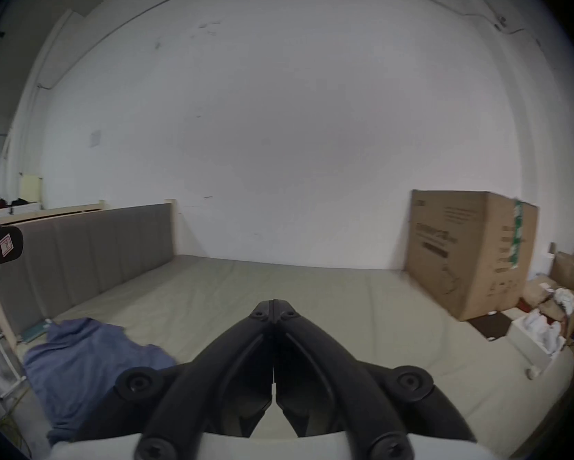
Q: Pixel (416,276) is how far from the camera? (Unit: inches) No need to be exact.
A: 36 in.
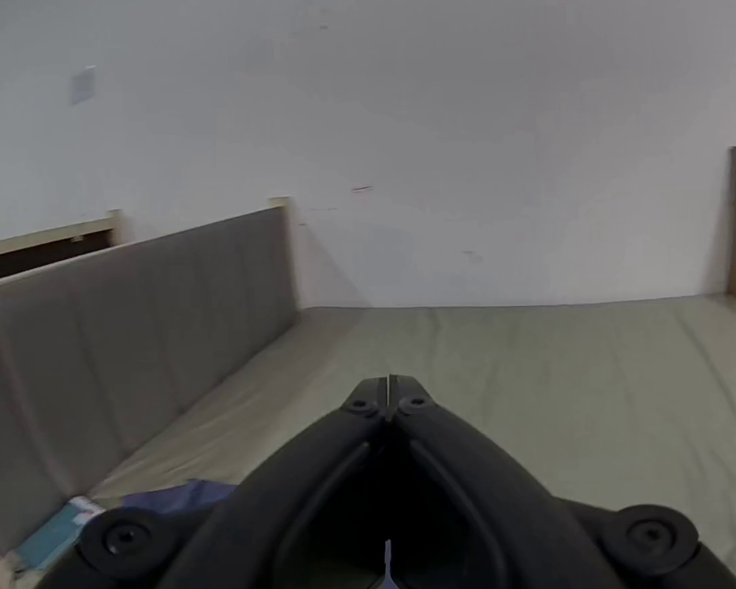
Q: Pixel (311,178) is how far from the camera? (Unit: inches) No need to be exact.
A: 47 in.
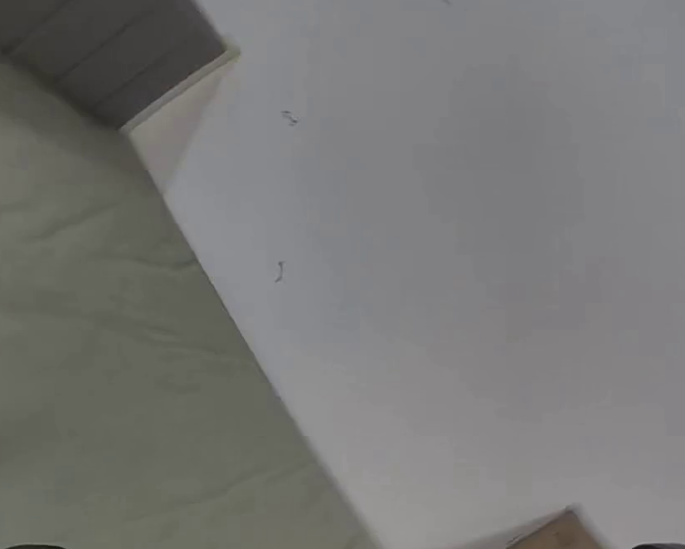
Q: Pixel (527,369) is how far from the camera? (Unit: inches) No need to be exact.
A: 42 in.
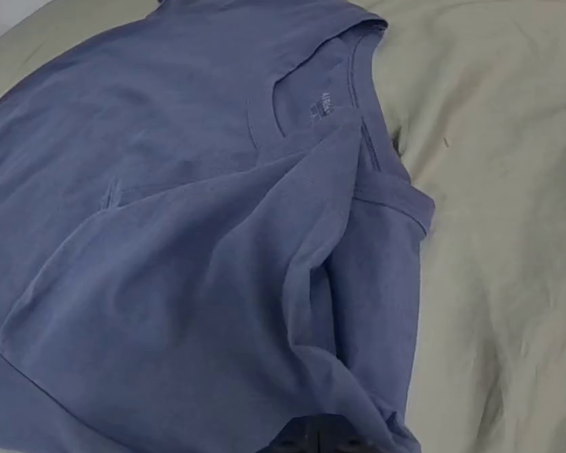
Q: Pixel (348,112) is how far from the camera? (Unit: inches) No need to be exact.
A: 9 in.
